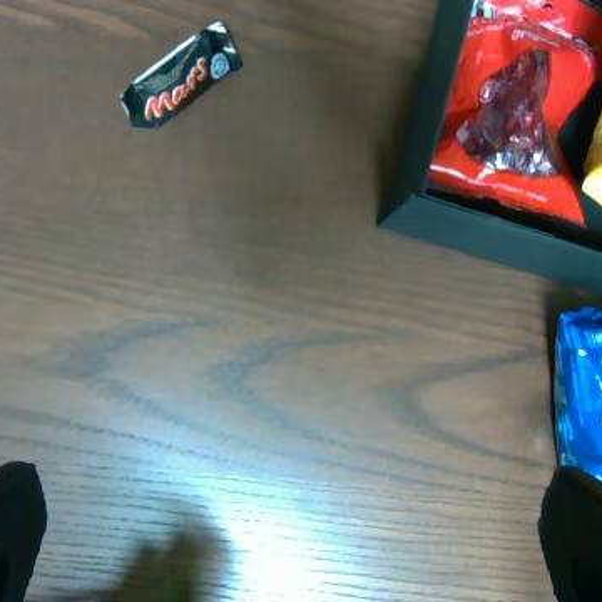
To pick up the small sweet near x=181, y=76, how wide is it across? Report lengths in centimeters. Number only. 3.1
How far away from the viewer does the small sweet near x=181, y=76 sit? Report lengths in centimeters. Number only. 33.4
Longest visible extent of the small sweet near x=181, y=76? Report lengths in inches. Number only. 3.2
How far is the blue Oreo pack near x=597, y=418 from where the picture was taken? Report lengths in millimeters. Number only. 323
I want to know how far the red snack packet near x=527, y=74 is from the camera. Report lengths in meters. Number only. 0.328
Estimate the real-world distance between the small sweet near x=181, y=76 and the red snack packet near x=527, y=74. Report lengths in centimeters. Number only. 21.1
